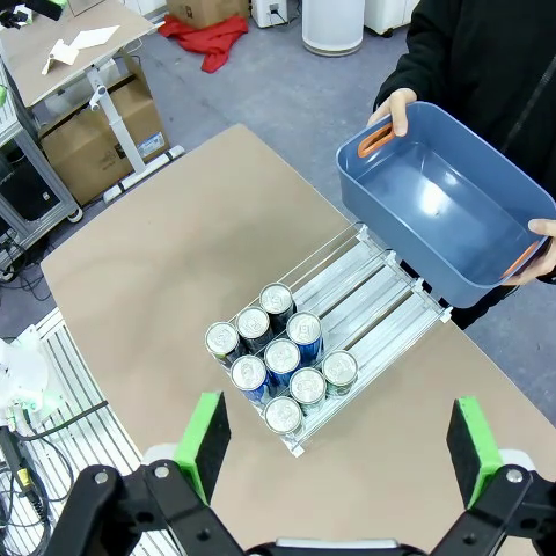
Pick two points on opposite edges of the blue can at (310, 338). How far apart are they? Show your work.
Physical span ≈ 4.5 cm
Edges: (290, 340), (321, 337)
Apparent span = √((321 − 290)² + (340 − 337)²) = 31 px
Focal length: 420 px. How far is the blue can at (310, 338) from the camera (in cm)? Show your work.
Distance = focal length × physical span / apparent span = 420 × 4.5 / 31 = 61.0 cm
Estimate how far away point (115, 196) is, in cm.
187.0
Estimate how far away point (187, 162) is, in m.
0.909
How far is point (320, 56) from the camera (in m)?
2.353
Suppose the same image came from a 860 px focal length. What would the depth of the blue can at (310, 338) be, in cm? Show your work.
Distance = focal length × physical span / apparent span = 860 × 4.5 / 31 = 124.8 cm
